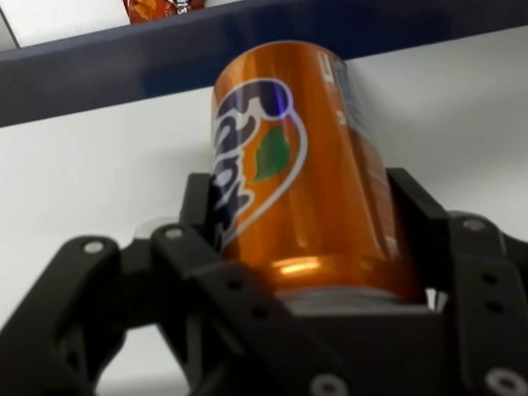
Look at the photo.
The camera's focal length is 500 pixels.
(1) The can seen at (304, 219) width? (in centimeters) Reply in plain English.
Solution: The can seen at (304, 219) is roughly 5.2 centimeters across.
